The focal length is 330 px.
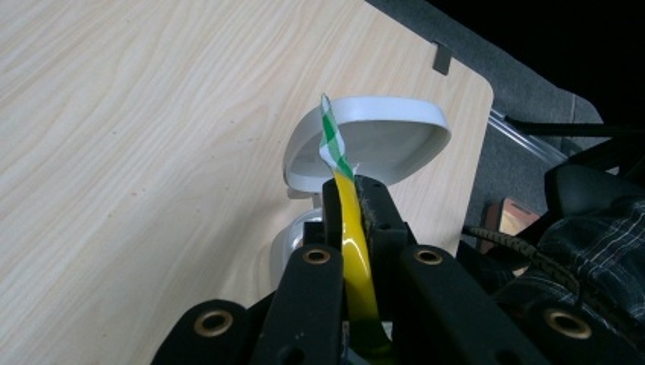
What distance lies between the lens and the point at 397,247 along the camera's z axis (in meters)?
0.080

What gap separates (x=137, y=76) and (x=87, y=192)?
0.368 feet

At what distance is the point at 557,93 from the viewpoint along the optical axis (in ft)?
5.096

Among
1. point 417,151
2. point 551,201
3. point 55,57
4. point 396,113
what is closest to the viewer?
point 396,113

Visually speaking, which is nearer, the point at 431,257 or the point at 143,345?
the point at 431,257

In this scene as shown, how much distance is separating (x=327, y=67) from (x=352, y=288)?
0.325 metres

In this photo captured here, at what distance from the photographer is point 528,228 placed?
0.500 m

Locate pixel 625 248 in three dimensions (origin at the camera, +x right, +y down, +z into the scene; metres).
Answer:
(0.225, 0.049, 0.243)

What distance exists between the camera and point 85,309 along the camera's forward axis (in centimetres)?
22.5

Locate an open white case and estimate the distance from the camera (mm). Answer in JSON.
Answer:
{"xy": [379, 140], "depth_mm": 162}

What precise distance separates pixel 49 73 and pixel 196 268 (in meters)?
0.205

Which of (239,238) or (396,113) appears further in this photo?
(239,238)

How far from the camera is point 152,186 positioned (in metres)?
0.266

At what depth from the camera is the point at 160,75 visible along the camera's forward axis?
0.991ft

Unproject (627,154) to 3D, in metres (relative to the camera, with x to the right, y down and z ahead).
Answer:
(1.110, -0.102, 1.194)

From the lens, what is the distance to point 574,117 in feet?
5.020

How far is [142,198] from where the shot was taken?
0.261 metres

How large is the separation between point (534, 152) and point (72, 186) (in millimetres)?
1520
